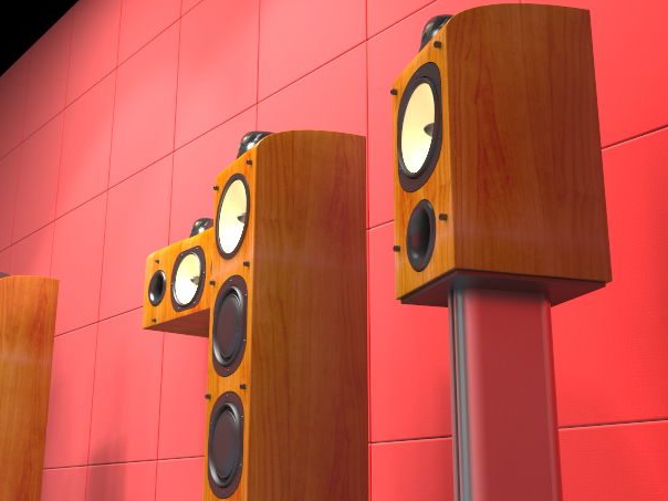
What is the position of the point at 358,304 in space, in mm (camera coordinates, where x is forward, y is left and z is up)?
(1790, -45, -98)

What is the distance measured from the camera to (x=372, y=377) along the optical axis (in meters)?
2.25

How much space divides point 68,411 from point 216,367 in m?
1.96

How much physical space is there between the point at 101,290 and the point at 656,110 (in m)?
2.28

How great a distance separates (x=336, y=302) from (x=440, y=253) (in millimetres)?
496

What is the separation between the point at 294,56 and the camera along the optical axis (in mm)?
2737

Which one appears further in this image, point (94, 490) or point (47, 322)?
point (94, 490)

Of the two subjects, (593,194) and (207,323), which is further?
(207,323)

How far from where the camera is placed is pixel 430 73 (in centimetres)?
138

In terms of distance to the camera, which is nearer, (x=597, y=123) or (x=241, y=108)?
(x=597, y=123)

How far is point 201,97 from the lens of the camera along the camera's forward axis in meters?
3.14

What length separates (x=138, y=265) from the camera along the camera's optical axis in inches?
130

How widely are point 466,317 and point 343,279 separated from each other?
0.48m

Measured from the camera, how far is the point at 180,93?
3270 millimetres

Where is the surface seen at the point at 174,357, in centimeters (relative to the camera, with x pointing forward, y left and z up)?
(300, 49, -33)

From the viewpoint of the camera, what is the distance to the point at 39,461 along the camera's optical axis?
2.88 metres

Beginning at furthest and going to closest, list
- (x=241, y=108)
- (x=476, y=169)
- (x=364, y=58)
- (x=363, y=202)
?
(x=241, y=108) > (x=364, y=58) > (x=363, y=202) > (x=476, y=169)

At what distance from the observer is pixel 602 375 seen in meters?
1.76

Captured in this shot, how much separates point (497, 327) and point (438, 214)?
0.17 metres

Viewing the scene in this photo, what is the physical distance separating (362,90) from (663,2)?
33.7 inches

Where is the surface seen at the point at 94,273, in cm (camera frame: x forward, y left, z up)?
(358, 88, -9)

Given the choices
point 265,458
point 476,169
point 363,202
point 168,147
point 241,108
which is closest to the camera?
point 476,169

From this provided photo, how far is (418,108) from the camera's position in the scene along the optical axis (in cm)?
144
